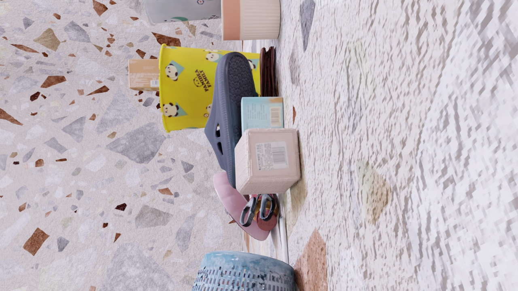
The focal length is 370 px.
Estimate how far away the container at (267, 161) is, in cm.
57.4
